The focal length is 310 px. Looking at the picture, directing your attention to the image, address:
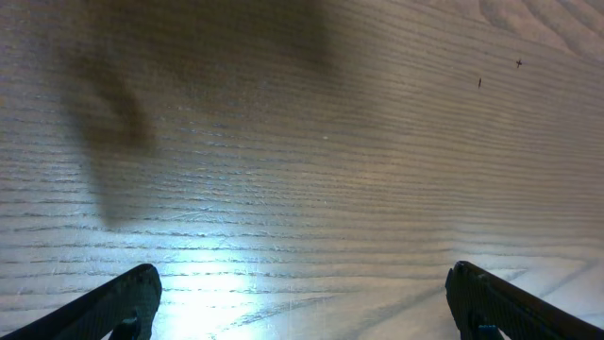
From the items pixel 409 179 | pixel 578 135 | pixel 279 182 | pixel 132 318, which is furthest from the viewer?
pixel 578 135

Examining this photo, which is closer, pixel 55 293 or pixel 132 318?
pixel 132 318

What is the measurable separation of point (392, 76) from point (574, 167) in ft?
0.689

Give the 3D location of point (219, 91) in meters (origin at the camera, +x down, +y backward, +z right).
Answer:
(-0.037, -0.142, -0.039)

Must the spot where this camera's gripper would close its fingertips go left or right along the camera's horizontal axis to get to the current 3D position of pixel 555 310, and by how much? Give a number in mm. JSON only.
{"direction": "right", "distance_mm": 53}

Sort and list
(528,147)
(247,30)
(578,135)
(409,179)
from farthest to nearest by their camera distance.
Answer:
(578,135)
(528,147)
(409,179)
(247,30)

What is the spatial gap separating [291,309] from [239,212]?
0.233 feet

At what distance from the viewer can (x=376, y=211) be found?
0.626ft

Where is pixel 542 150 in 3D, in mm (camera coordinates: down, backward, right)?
(-16, -241, 189)

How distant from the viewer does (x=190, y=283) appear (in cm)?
15.6

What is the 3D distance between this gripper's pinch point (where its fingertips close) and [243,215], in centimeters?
7.2

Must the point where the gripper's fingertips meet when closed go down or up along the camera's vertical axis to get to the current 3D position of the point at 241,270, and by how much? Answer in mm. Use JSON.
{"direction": "down", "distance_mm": 20}

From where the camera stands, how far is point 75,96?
0.400 ft

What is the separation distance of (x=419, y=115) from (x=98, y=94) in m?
0.168

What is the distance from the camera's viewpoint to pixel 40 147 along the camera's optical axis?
12.1 cm

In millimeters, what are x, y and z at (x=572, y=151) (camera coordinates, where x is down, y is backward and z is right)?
(-16, -257, 227)

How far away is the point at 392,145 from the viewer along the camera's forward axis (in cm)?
18.5

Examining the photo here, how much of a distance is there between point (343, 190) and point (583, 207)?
0.260m

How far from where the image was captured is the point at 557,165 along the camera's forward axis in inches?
9.96

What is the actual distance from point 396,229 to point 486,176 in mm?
83

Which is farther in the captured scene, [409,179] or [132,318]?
[409,179]

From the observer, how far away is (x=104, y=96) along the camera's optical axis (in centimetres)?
12.6

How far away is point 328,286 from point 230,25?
15.4 centimetres

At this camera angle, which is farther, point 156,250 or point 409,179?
point 409,179

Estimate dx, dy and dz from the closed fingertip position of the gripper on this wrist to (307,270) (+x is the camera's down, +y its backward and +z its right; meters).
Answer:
(0.025, -0.085, 0.003)

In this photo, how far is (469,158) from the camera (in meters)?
0.212

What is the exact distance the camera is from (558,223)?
272 millimetres
